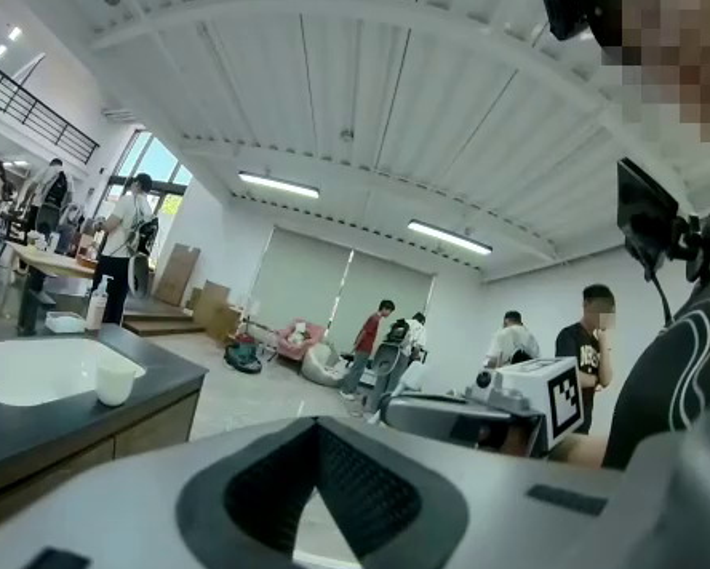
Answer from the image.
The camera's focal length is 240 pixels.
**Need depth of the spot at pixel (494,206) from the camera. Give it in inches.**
104.4 inches

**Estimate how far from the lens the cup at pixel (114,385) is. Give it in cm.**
26.7 centimetres

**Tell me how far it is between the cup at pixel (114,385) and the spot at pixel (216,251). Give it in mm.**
4172 millimetres

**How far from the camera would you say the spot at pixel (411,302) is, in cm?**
429.7 centimetres

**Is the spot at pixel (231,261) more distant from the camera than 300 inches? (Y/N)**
N

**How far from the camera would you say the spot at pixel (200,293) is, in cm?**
356.8 centimetres

